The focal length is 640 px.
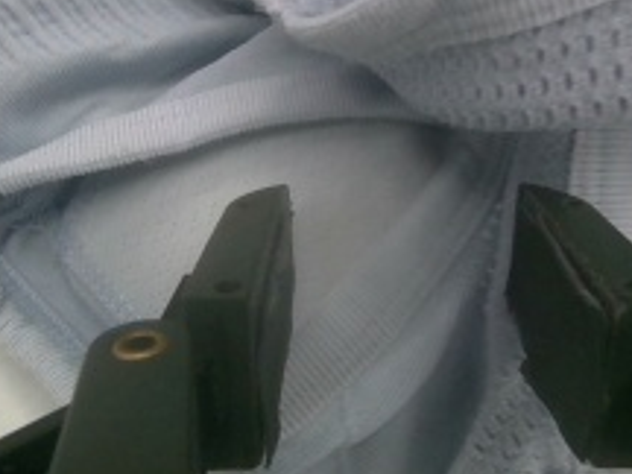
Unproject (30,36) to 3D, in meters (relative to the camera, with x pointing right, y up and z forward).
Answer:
(-0.058, 0.041, 0.129)

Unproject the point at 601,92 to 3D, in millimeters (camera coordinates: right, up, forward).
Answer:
(38, 19, 82)

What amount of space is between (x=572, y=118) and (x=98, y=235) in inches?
3.70

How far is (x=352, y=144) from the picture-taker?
14.5 cm

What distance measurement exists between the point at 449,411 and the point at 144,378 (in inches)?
3.31

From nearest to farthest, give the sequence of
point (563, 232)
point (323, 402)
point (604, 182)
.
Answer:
point (563, 232) < point (604, 182) < point (323, 402)

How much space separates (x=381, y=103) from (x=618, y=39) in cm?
6.5

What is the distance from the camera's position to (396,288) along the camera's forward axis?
0.448ft

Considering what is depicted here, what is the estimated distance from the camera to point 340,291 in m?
0.14

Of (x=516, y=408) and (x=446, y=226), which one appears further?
(x=446, y=226)

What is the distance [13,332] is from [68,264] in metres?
0.02

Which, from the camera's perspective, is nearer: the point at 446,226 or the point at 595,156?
the point at 595,156

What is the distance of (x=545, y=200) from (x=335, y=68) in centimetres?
6.5

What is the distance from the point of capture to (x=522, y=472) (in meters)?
0.12

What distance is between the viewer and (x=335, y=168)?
144mm

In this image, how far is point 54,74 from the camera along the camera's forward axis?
0.13 meters

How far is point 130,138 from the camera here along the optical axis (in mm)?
128

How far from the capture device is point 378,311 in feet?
0.44

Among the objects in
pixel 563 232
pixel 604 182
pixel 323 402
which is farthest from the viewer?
pixel 323 402

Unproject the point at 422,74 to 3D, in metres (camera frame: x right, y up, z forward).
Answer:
(0.017, 0.026, 0.101)

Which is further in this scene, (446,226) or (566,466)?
(446,226)

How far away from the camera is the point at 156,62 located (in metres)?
0.14
